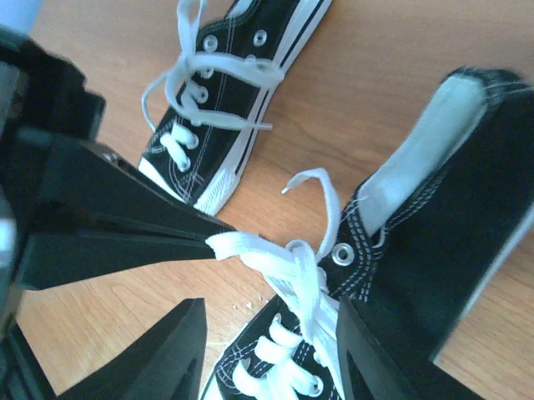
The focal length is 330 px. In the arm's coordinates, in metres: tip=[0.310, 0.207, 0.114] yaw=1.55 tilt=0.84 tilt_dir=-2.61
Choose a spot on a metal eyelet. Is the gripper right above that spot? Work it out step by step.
Metal eyelet: at (342, 252)
Going straight down, the gripper lands at: (321, 306)
Error right in the picture: about 0.005 m
Error up in the picture: about 0.022 m
Picture right, in the arm's axes = (cos(yaw), sin(yaw)) = (cos(1.55), sin(1.55)) = (0.021, 1.000)
Picture up, in the arm's axes = (-sin(yaw), cos(yaw)) = (-1.000, 0.021)
Move = error right * picture right + error up * picture up = 0.005 * (0.021, 1.000) + 0.022 * (-1.000, 0.021) = (-0.022, 0.005) m
New position = tip + move = (0.310, 0.207) + (-0.022, 0.005) = (0.288, 0.212) m
Distance to move = sqrt((-0.022)^2 + 0.005^2) = 0.023 m
Lined up (within 0.02 m)? 0.023 >= 0.02, so no
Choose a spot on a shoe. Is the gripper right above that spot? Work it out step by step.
Shoe: at (232, 62)
Going straight down, the gripper lands at: (321, 306)
Error right in the picture: about -0.056 m
Error up in the picture: about 0.136 m
Picture right, in the arm's axes = (cos(yaw), sin(yaw)) = (cos(1.55), sin(1.55)) = (0.021, 1.000)
Picture up, in the arm's axes = (-sin(yaw), cos(yaw)) = (-1.000, 0.021)
Move = error right * picture right + error up * picture up = -0.056 * (0.021, 1.000) + 0.136 * (-1.000, 0.021) = (-0.137, -0.053) m
New position = tip + move = (0.310, 0.207) + (-0.137, -0.053) = (0.173, 0.154) m
Distance to move = sqrt((-0.137)^2 + (-0.053)^2) = 0.147 m
Lined up (within 0.02 m)? 0.147 >= 0.02, so no
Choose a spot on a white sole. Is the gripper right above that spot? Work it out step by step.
White sole: at (223, 183)
Going straight down, the gripper lands at: (321, 306)
Error right in the picture: about -0.093 m
Error up in the picture: about 0.077 m
Picture right, in the arm's axes = (cos(yaw), sin(yaw)) = (cos(1.55), sin(1.55)) = (0.021, 1.000)
Picture up, in the arm's axes = (-sin(yaw), cos(yaw)) = (-1.000, 0.021)
Move = error right * picture right + error up * picture up = -0.093 * (0.021, 1.000) + 0.077 * (-1.000, 0.021) = (-0.079, -0.091) m
New position = tip + move = (0.310, 0.207) + (-0.079, -0.091) = (0.231, 0.116) m
Distance to move = sqrt((-0.079)^2 + (-0.091)^2) = 0.121 m
Lined up (within 0.02 m)? 0.121 >= 0.02, so no
